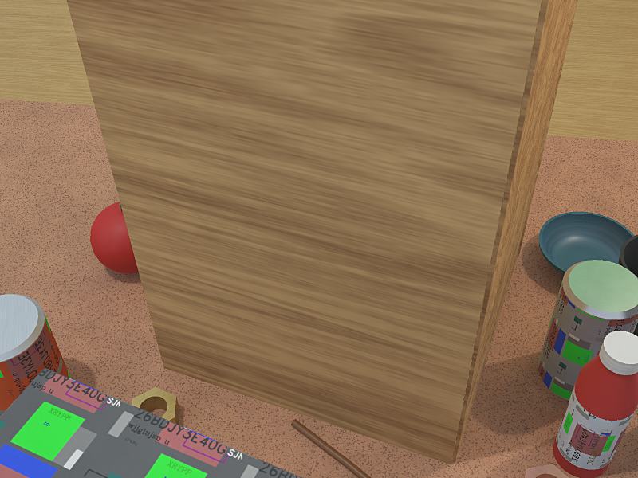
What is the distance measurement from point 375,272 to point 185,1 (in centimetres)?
21.3

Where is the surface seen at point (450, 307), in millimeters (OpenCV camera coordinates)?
(88, 47, 513)

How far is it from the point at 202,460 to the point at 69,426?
0.199ft

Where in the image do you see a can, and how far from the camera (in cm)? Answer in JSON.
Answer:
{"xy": [586, 319], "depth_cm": 60.8}

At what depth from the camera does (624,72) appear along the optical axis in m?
2.291

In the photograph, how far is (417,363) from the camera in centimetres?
56.6

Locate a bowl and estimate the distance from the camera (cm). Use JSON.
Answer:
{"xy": [581, 239], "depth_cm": 82.5}

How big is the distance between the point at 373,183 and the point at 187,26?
0.144 metres

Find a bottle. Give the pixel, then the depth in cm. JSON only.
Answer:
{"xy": [599, 408], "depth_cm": 56.4}

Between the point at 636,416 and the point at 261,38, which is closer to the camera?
the point at 261,38

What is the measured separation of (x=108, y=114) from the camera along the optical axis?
51.5 cm

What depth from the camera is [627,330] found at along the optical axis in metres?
0.613

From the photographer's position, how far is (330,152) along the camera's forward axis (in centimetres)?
46.2

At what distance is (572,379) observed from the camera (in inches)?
25.97

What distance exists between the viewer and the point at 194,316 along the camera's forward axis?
63.9 cm

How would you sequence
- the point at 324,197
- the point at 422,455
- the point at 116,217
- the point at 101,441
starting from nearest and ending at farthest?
1. the point at 101,441
2. the point at 324,197
3. the point at 422,455
4. the point at 116,217

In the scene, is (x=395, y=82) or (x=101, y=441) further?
(x=395, y=82)

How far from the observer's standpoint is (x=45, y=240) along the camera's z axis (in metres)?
0.849

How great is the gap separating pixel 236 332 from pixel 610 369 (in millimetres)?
291

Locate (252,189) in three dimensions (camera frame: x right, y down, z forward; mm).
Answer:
(-45, -33, 510)
